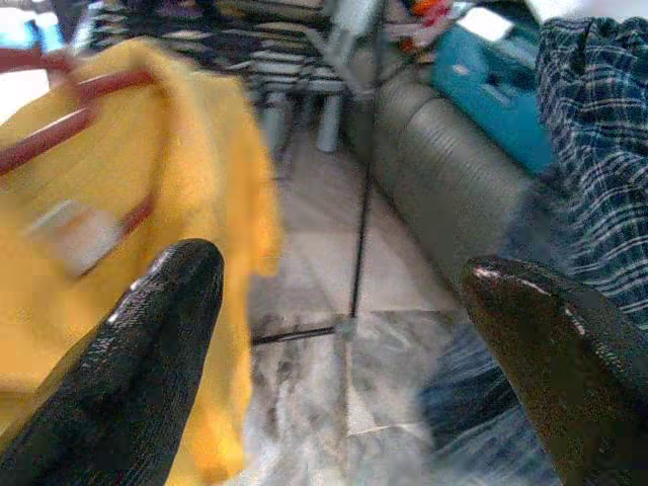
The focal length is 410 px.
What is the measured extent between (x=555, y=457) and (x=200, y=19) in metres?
1.05

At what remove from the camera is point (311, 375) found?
93.3 centimetres

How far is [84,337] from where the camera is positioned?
6.3cm

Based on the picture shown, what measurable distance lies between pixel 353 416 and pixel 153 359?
0.90m

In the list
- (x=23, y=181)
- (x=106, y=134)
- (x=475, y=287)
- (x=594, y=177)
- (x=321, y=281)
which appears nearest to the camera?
(x=475, y=287)

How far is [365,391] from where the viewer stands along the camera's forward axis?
937mm

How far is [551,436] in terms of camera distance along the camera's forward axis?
2.85 inches

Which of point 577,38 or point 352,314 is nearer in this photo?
point 577,38

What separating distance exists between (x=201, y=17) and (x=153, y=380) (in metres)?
1.03

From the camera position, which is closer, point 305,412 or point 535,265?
point 535,265

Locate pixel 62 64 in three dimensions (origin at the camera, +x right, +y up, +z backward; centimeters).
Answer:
(-12.1, 8.1, -18.6)

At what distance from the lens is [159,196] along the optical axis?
23.0 cm

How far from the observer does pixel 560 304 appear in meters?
0.07

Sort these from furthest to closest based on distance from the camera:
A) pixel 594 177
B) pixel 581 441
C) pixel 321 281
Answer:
1. pixel 321 281
2. pixel 594 177
3. pixel 581 441

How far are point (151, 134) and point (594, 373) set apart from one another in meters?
0.23

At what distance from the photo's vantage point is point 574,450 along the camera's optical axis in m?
0.07

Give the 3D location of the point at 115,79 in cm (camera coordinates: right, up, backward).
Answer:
(-10.4, 8.0, -20.0)

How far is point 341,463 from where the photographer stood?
2.671 ft

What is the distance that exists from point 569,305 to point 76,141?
0.20 m

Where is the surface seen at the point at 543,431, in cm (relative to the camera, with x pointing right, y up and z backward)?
(3.9, -3.5, -7.5)

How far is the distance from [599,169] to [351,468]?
734 mm

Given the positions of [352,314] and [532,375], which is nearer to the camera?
[532,375]

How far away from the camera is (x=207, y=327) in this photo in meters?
0.09
